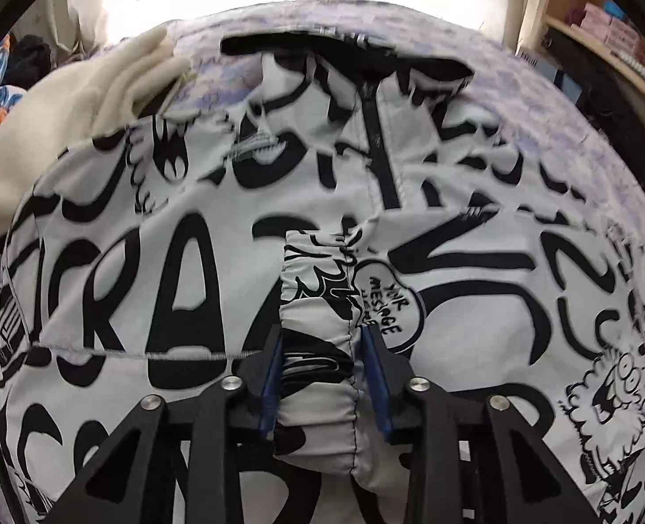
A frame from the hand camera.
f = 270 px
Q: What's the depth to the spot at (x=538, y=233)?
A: I'd say 15.7 centimetres.
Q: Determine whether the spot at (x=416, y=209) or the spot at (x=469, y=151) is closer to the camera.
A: It looks like the spot at (x=416, y=209) is nearer.
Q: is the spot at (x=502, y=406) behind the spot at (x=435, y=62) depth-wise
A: No.
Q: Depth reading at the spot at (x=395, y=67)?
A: It's roughly 19.2 centimetres from the lens.
